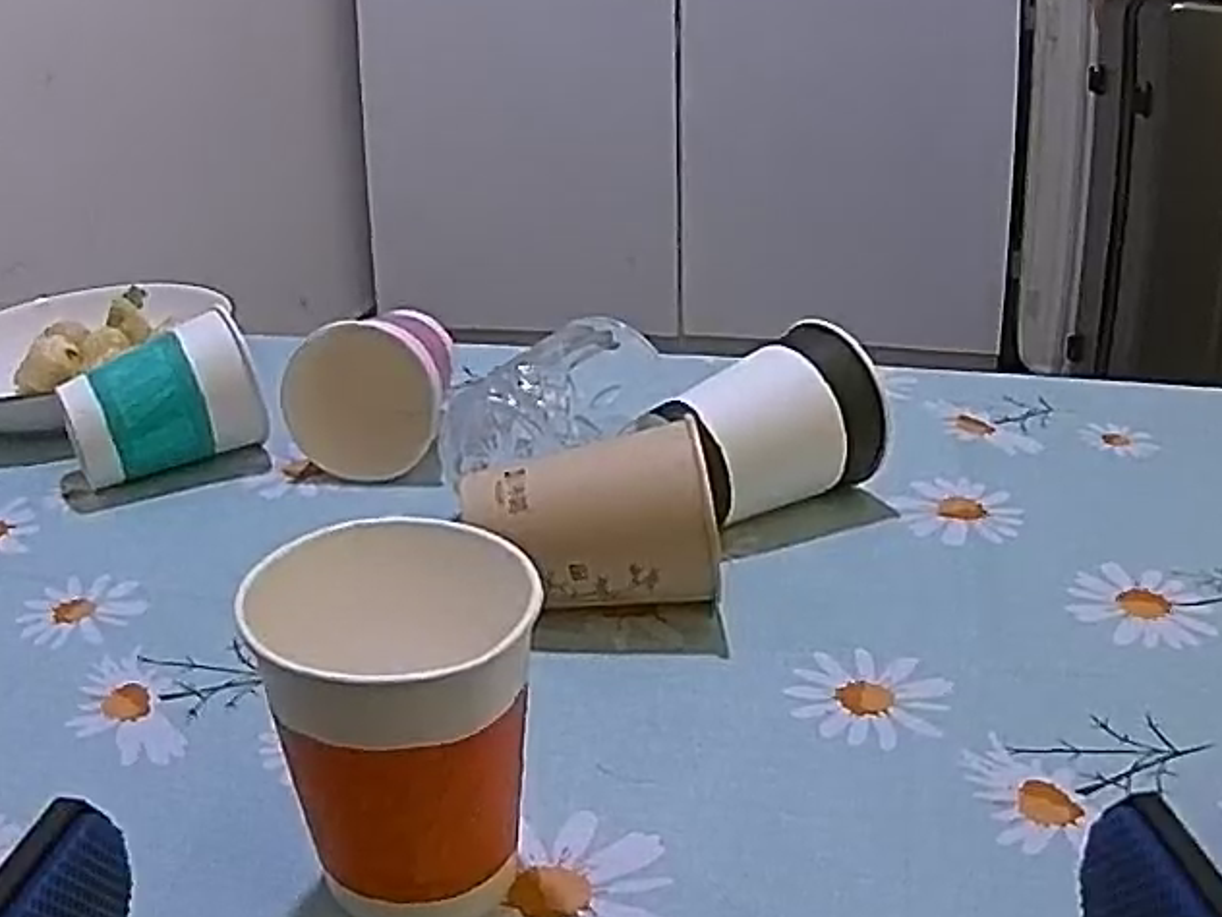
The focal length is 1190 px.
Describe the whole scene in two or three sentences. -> Several paper cups are scattered on a table covered with a light blue daisy-print cloth, with one standing upright and the others lying on their sides. A clear plastic item lies among them, and a white dish holding pale, lumpy items sits at the left. Plain, light-coloured panels stand behind the table.
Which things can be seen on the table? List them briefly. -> Paper cups, a clear plastic item, a white dish with pale lumpy items, a floral tablecloth
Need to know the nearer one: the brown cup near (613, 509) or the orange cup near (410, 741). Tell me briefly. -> Should be the orange cup.
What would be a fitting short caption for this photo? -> Paper cups on a daisy-print tablecloth
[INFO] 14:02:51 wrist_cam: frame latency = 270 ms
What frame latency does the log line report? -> The log line reports a frame latency of 270 ms.
